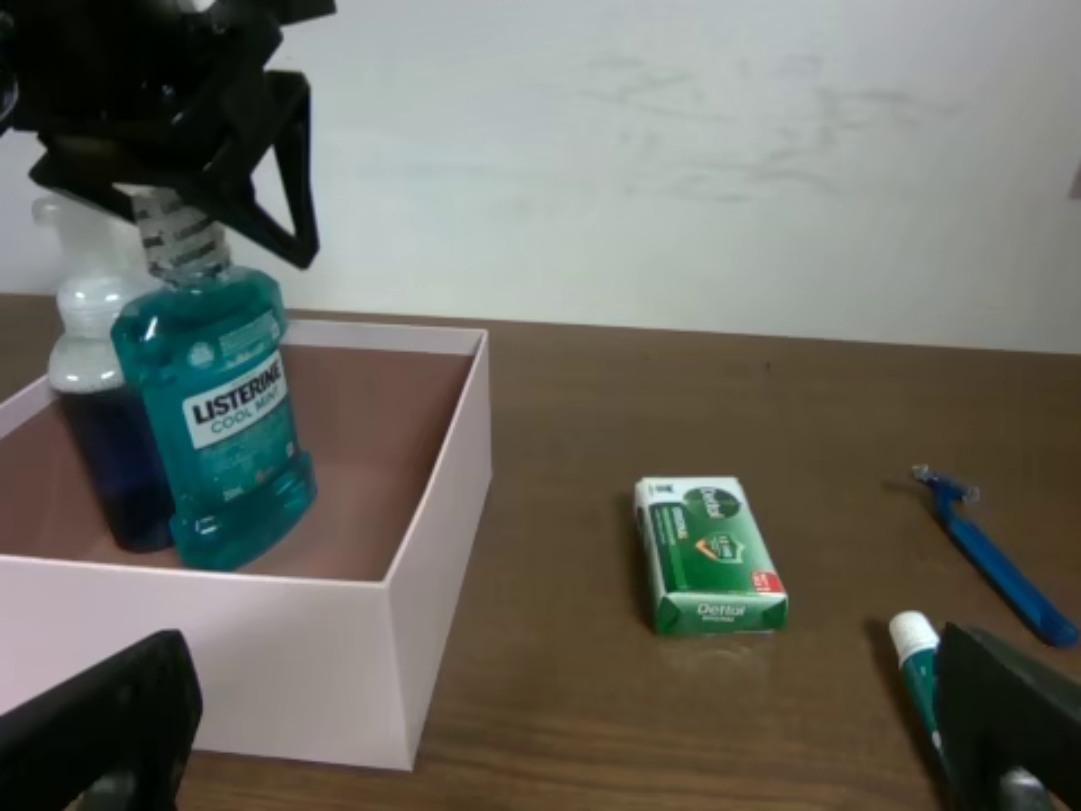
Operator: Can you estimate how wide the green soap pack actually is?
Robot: 53 mm
